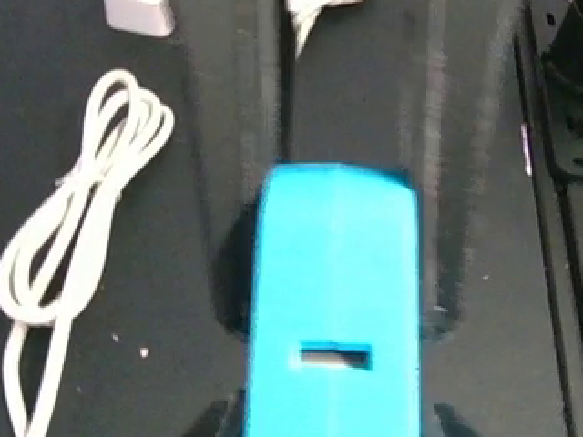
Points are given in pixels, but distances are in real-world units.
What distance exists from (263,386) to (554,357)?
359 millimetres

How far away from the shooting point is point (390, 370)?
6.9 centimetres

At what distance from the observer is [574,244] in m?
0.436

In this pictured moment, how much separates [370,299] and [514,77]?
0.485 m

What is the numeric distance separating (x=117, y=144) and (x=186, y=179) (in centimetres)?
4.6

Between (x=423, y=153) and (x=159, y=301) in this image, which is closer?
(x=423, y=153)

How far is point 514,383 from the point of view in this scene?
38.2 centimetres

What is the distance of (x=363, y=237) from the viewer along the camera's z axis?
7.5 centimetres

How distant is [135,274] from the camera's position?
1.331 feet

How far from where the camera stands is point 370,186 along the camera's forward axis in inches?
3.09

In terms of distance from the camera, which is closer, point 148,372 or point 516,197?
point 148,372

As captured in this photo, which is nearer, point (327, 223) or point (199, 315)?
point (327, 223)

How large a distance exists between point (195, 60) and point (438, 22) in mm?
27

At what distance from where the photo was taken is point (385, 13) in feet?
1.802

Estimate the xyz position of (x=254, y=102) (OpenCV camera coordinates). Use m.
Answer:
(-0.004, -0.013, 0.080)

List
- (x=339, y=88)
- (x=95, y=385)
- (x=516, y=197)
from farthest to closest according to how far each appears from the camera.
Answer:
(x=339, y=88) → (x=516, y=197) → (x=95, y=385)

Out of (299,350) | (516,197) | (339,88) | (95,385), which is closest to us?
(299,350)

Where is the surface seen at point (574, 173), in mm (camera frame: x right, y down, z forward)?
(184, -29, 455)

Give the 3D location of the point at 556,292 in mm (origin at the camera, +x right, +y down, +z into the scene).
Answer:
(156, 43, 415)

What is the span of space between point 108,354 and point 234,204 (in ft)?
1.043

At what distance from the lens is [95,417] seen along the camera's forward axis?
1.179ft

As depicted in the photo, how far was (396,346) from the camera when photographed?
0.231ft

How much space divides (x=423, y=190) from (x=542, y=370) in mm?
341
